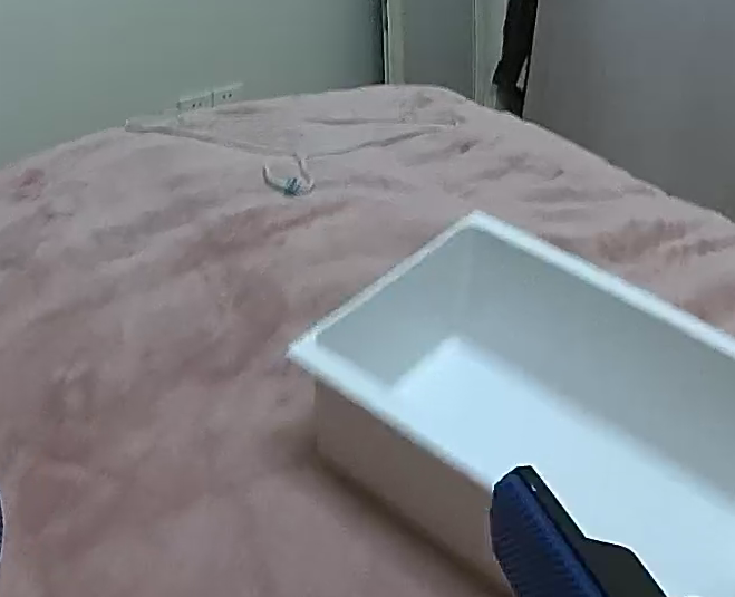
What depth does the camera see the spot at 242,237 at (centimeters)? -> About 57.0 cm.
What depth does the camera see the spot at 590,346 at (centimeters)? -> About 43.3 cm.
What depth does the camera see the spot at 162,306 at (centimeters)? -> About 49.9 cm.
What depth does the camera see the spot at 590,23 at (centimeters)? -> About 176.6 cm.
